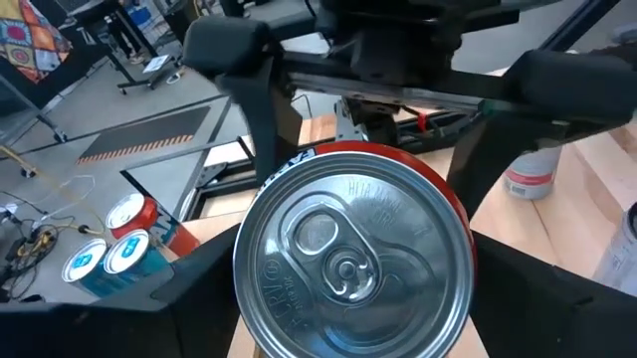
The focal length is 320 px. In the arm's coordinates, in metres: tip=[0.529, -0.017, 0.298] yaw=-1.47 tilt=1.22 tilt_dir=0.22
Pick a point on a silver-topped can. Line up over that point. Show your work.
Silver-topped can: pixel (354, 259)
Going straight down, the gripper lands at: (351, 238)
Gap right in the picture ~ 0.005 m
Gap up in the picture ~ -0.024 m
Picture right, in the arm's axes = (cos(yaw), sin(yaw)) = (cos(-1.47), sin(-1.47)) = (0.101, -0.995)
Picture up, in the arm's axes = (-sin(yaw), cos(yaw)) = (0.995, 0.101)
Move = gap right * picture right + gap up * picture up = 0.005 * (0.101, -0.995) + (-0.024) * (0.995, 0.101) = (-0.023, -0.007) m
New position = tip + move = (0.529, -0.017) + (-0.023, -0.007) = (0.506, -0.024) m
Length of the move = sqrt((-0.023)**2 + (-0.007)**2) = 0.024 m
Already lined up (within 0.02 m)? 0.024 >= 0.02, so no
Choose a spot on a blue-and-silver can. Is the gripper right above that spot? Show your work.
Blue-and-silver can: pixel (135, 259)
Going straight down, the gripper lands at: (351, 238)
Gap right in the picture ~ -0.246 m
Gap up in the picture ~ 0.120 m (measured parallel to the ground, though from here the point appears below the landing spot)
Picture right, in the arm's axes = (cos(yaw), sin(yaw)) = (cos(-1.47), sin(-1.47)) = (0.101, -0.995)
Picture up, in the arm's axes = (-sin(yaw), cos(yaw)) = (0.995, 0.101)
Move = gap right * picture right + gap up * picture up = -0.246 * (0.101, -0.995) + 0.120 * (0.995, 0.101) = (0.095, 0.257) m
New position = tip + move = (0.529, -0.017) + (0.095, 0.257) = (0.624, 0.240) m
Length of the move = sqrt(0.095**2 + 0.257**2) = 0.274 m
Lined up (within 0.02 m)? 0.274 >= 0.02, so no
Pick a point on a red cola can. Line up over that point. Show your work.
Red cola can: pixel (137, 213)
Going straight down, the gripper lands at: (351, 238)
Gap right in the picture ~ -0.293 m
Gap up in the picture ~ 0.205 m
Picture right, in the arm's axes = (cos(yaw), sin(yaw)) = (cos(-1.47), sin(-1.47)) = (0.101, -0.995)
Picture up, in the arm's axes = (-sin(yaw), cos(yaw)) = (0.995, 0.101)
Move = gap right * picture right + gap up * picture up = -0.293 * (0.101, -0.995) + 0.205 * (0.995, 0.101) = (0.174, 0.312) m
New position = tip + move = (0.529, -0.017) + (0.174, 0.312) = (0.703, 0.295) m
Length of the move = sqrt(0.174**2 + 0.312**2) = 0.357 m
Already lined up (within 0.02 m)? 0.357 >= 0.02, so no
